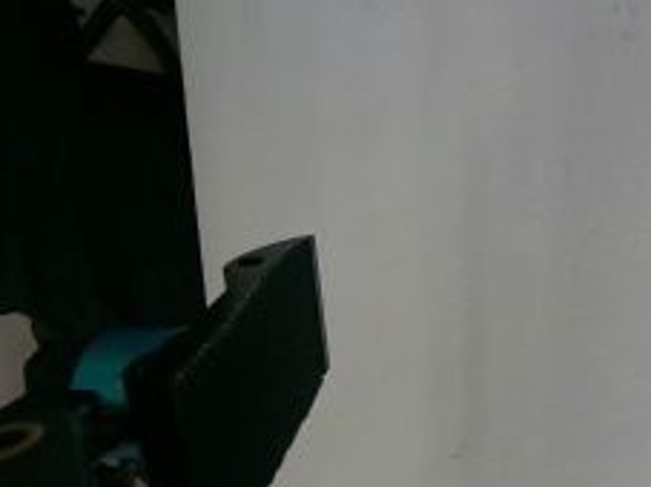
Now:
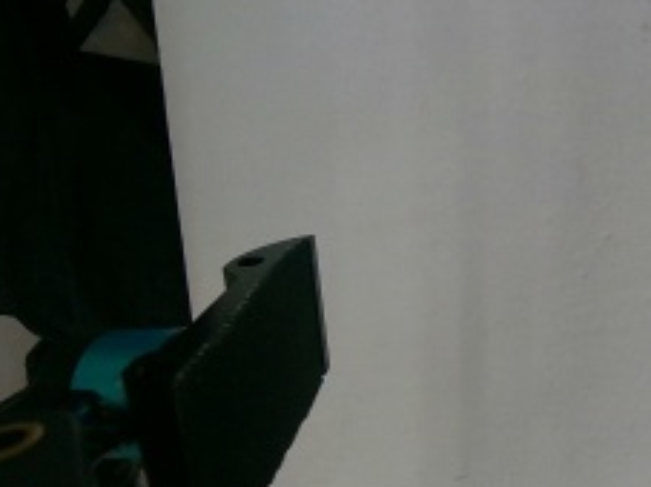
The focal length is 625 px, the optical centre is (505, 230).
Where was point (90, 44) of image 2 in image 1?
[96, 55]
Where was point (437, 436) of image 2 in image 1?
[434, 417]
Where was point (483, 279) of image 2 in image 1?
[477, 268]
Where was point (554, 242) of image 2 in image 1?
[544, 233]
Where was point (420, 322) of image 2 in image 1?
[418, 308]
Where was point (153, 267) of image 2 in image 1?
[163, 264]
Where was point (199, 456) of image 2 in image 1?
on the gripper
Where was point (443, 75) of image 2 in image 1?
[440, 79]
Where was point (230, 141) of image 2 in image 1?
[245, 138]
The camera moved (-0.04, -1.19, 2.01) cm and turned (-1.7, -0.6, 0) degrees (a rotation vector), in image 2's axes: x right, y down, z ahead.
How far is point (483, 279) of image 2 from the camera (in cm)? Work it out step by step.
In image 1: (477, 268)
Lens distortion: small
Corrected for the turn = (477, 268) rotated by (1.7, 0.6, 0) degrees = (484, 249)
Parallax in y = 249 - 279 = -30 px
Pixels from centre = 249 - 230 = 19 px
Depth = (focal length * move down - pixels from centre * move ahead) / parallax = (625 * (-1.19) - 19 * 2.01) / (-30) = (-743.75 - 38.19) / (-30) = -781.94 / (-30) = 26.1 cm
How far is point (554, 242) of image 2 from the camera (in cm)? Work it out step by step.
In image 1: (544, 233)
Lens distortion: small
Corrected for the turn = (544, 233) rotated by (1.7, 0.6, 0) degrees = (551, 214)
Parallax in y = 214 - 242 = -28 px
Pixels from centre = 214 - 230 = -16 px
Depth = (focal length * move down - pixels from centre * move ahead) / parallax = (625 * (-1.19) - (-16) * 2.01) / (-28) = (-743.75 - (-32.16)) / (-28) = -711.59 / (-28) = 25.4 cm
